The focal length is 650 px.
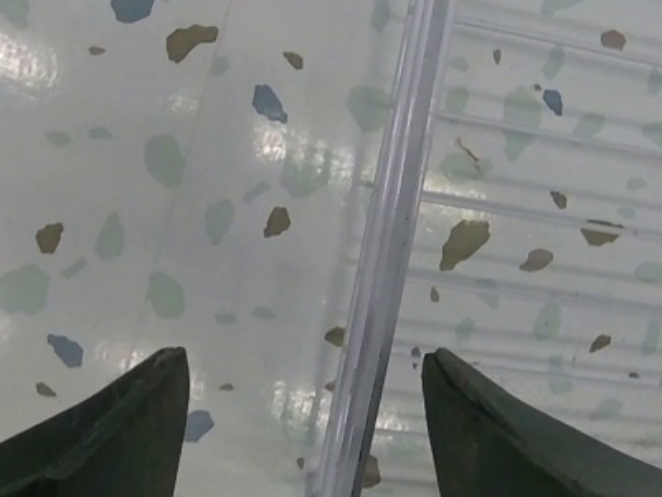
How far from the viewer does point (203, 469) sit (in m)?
0.256

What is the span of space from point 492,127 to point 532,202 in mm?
34

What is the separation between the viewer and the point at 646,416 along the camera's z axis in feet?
0.942

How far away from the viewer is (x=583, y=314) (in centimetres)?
27.3

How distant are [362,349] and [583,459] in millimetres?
177

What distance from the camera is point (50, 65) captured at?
0.221 metres

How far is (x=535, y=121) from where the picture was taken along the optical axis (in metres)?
0.255

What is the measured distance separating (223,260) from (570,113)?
14.5 cm

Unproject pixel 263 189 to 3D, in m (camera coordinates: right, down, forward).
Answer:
(-0.025, -0.022, 0.241)

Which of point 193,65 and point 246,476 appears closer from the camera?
point 193,65

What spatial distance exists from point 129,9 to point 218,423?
6.14 inches

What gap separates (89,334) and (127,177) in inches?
2.38

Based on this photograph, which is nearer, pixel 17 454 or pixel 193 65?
pixel 17 454

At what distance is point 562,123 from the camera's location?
0.257 metres

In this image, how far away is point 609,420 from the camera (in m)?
0.284

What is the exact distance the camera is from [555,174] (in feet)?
0.852

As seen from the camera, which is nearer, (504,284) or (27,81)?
(27,81)

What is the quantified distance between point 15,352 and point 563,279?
0.216 metres

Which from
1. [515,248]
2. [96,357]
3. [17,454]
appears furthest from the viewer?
[515,248]

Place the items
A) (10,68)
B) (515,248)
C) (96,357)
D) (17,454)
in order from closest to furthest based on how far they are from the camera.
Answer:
(17,454) → (10,68) → (96,357) → (515,248)

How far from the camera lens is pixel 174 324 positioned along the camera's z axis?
243 millimetres

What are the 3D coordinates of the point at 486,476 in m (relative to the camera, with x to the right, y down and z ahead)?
(0.023, 0.034, 0.096)

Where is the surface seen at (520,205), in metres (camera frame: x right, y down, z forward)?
(0.075, -0.017, 0.260)
